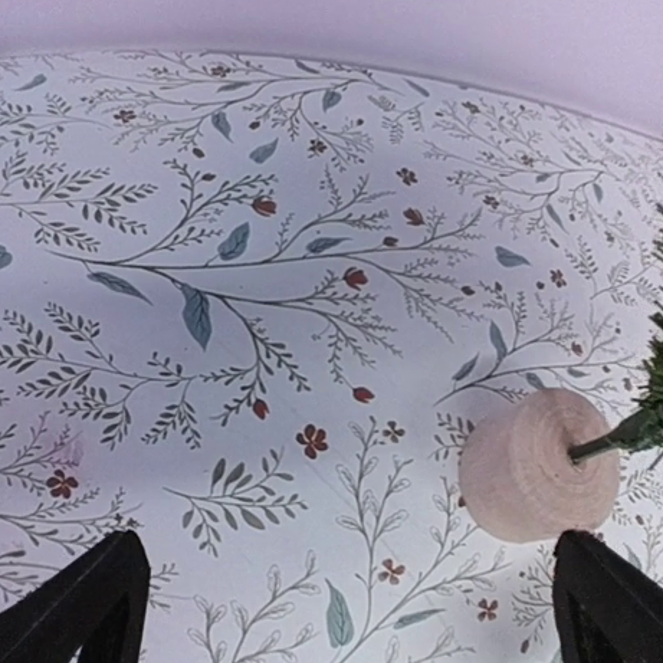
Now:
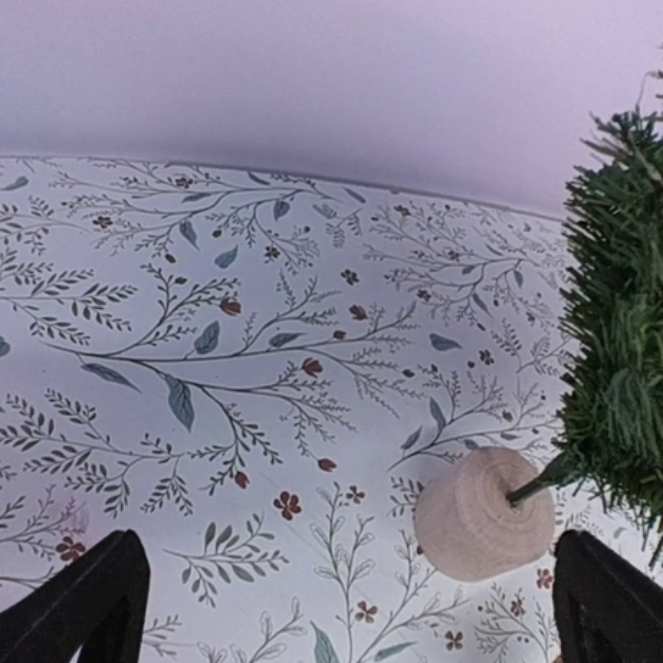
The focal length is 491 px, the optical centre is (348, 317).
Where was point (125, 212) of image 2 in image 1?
[151, 104]
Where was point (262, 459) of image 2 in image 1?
[287, 385]
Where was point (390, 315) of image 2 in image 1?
[451, 222]
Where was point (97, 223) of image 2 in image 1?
[118, 118]
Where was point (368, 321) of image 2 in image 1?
[425, 227]
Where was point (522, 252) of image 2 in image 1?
[603, 164]
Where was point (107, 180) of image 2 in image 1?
[133, 72]
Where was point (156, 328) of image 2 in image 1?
[175, 231]
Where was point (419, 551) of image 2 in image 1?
[460, 503]
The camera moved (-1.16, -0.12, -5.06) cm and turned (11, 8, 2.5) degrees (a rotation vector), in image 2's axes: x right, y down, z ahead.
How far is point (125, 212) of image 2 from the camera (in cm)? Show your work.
Match in image 1: (151, 104)
Lens distortion: too large to triangulate
Depth: about 36.6 cm
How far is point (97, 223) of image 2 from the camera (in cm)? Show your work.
Match in image 1: (118, 118)
Lens distortion: too large to triangulate
Depth: about 34.7 cm
